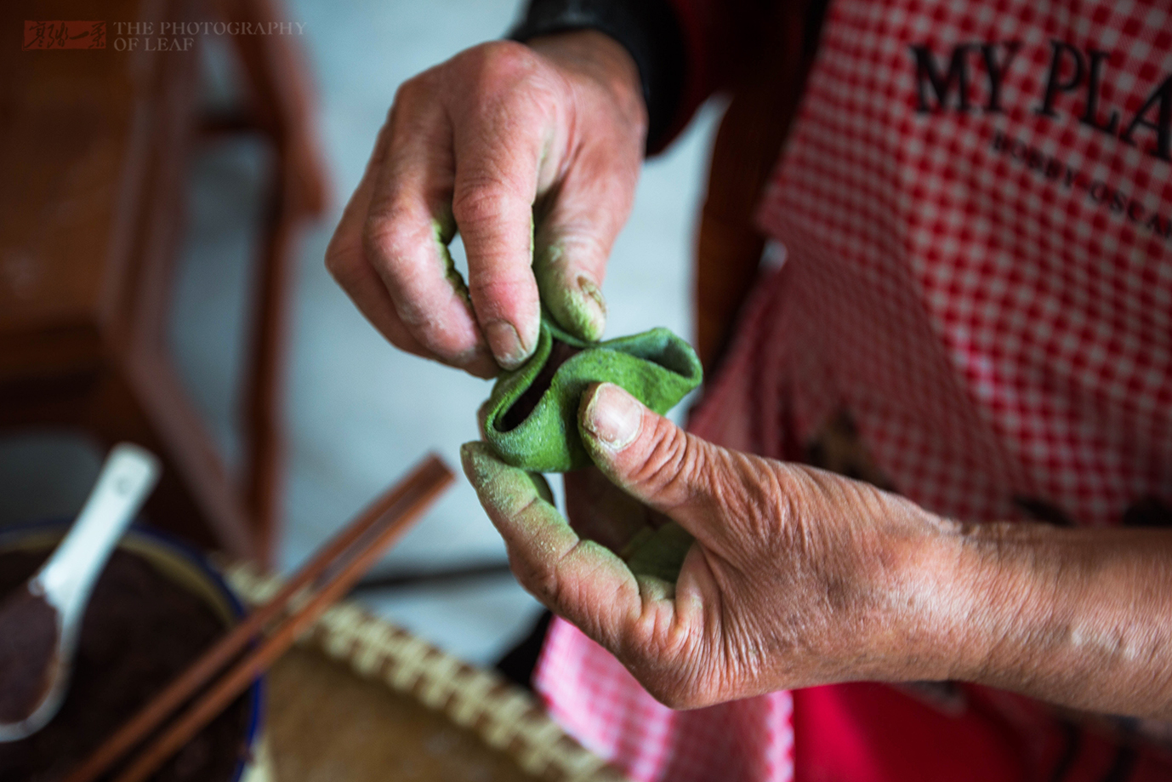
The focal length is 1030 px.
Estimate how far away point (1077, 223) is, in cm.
38.6
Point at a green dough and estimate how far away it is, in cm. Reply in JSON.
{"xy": [561, 385], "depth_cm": 32.0}
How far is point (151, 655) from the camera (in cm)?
45.5
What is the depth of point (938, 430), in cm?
47.1
